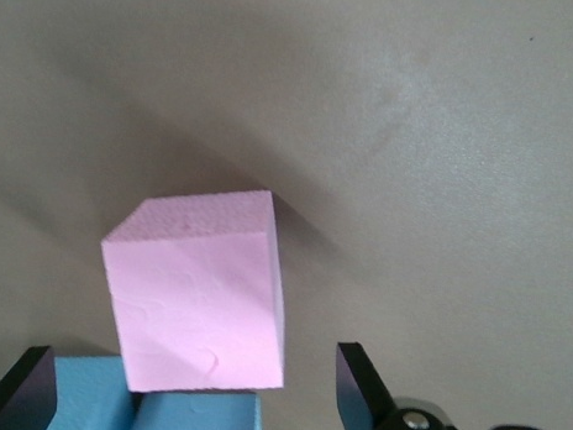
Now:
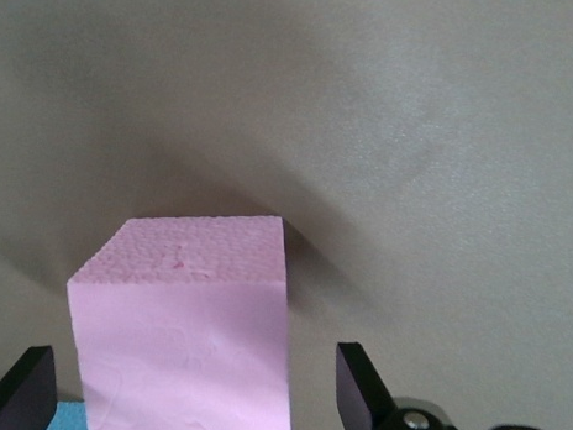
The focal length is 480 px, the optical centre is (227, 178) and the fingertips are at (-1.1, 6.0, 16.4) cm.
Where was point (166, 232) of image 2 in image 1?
[176, 207]
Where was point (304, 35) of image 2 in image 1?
[283, 36]
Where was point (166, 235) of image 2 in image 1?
[176, 208]
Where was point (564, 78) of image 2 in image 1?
[494, 63]
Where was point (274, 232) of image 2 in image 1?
[263, 201]
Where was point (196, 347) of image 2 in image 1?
[202, 288]
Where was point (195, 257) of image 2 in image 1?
[199, 221]
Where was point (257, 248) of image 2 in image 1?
[247, 212]
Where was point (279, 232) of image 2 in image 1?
[268, 202]
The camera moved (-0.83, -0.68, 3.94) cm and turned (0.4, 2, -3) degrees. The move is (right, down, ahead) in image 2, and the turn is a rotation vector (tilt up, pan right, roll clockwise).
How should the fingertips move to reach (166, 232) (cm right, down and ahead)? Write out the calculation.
Same point in image 1: (176, 207)
Lens distortion: small
With the camera's turn undone = (176, 207) rotated by (-0.4, -2, 3) degrees = (157, 207)
Parallax in y = 207 - 232 = -25 px
Pixels from centre = 207 - 178 = 29 px
Depth = (focal length * move down - pixels from centre * move ahead) / parallax = (480 * (-0.68) - 29 * 3.94) / (-25) = (-326.4 - 114.26) / (-25) = -440.66 / (-25) = 17.6 cm
Right of the camera = (x - centre x) * depth / focal length = (166 - 227) * 17.6 / 480 = -2.2 cm
Down from the camera = (y - centre y) * depth / focal length = (232 - 178) * 17.6 / 480 = 2.0 cm
Offset = (right, down, depth) - fingertips = (-2.2, 2.0, 17.6) - (-1.1, 6.0, 16.4) = (-1.1, -4.0, 1.2) cm
Would the fingertips close on that exact spot? no
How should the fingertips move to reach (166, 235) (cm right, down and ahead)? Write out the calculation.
Same point in image 1: (176, 208)
Lens distortion: small
With the camera's turn undone = (176, 208) rotated by (-0.4, -2, 3) degrees = (157, 208)
Parallax in y = 208 - 235 = -27 px
Pixels from centre = 208 - 178 = 30 px
Depth = (focal length * move down - pixels from centre * move ahead) / parallax = (480 * (-0.68) - 30 * 3.94) / (-27) = (-326.4 - 118.2) / (-27) = -444.6 / (-27) = 16.5 cm
Right of the camera = (x - centre x) * depth / focal length = (166 - 227) * 16.5 / 480 = -2.1 cm
Down from the camera = (y - centre y) * depth / focal length = (235 - 178) * 16.5 / 480 = 2.0 cm
Offset = (right, down, depth) - fingertips = (-2.1, 2.0, 16.5) - (-1.1, 6.0, 16.4) = (-1.0, -4.0, 0.1) cm
Would the fingertips close on that exact spot? no
